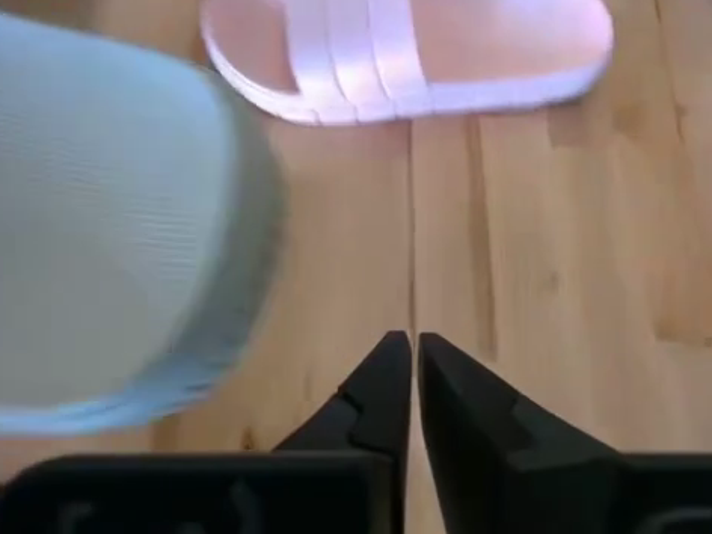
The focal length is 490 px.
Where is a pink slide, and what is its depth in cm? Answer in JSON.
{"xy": [343, 58], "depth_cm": 26.6}
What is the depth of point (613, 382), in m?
0.258
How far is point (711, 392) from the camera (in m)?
0.258
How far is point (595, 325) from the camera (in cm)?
26.8
